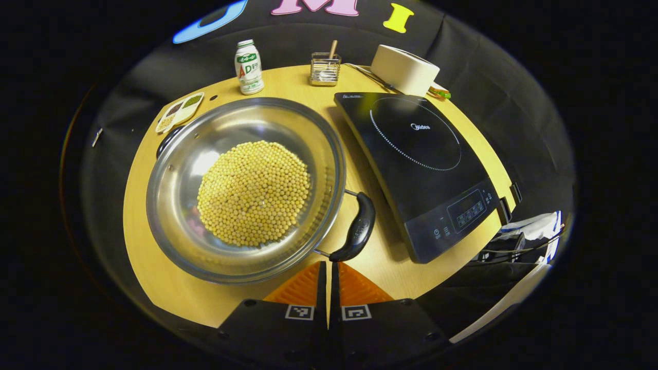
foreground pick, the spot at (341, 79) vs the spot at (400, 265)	the spot at (400, 265)
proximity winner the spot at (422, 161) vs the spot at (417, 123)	the spot at (422, 161)
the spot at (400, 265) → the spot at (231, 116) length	36.5cm
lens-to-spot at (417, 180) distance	20.2cm
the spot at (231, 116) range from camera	20.5cm
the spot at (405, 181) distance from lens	20.1cm
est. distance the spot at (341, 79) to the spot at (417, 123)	31.1cm
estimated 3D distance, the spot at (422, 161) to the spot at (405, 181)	5.5cm
